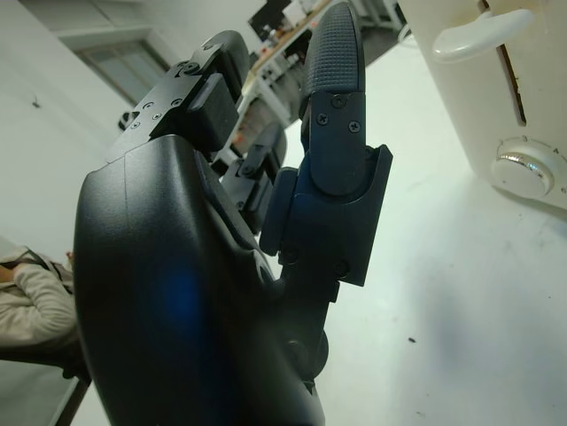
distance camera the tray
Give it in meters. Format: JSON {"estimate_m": null}
